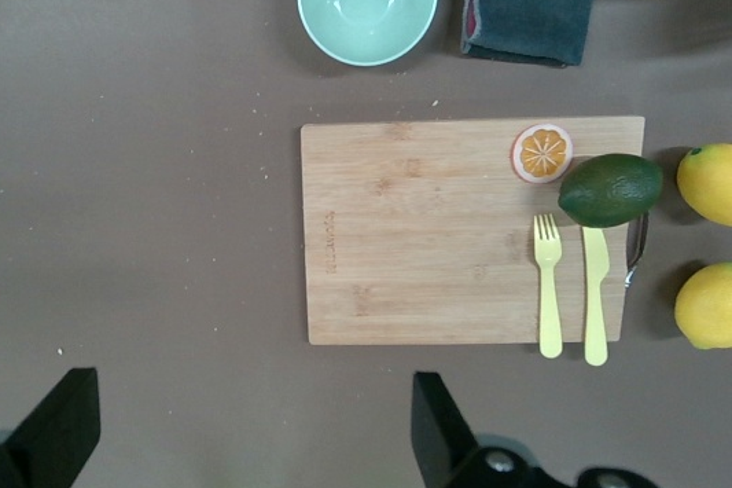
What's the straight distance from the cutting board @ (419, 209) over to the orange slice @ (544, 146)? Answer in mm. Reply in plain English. Measured point to point, the cutting board @ (419, 209) and the orange slice @ (544, 146) are 132 millimetres apart.
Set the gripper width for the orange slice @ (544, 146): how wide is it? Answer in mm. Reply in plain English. The true width of the orange slice @ (544, 146) is 56 millimetres.
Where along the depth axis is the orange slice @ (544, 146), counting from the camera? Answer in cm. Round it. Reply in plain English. The estimated depth of the orange slice @ (544, 146) from the camera is 51 centimetres.
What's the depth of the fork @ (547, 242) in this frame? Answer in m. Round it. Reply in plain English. Looking through the camera, the fork @ (547, 242) is about 0.52 metres away.
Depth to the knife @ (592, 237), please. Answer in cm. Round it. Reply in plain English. The depth of the knife @ (592, 237) is 53 centimetres.
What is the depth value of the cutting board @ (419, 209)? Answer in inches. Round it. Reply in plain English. The camera is separated from the cutting board @ (419, 209) by 21 inches.
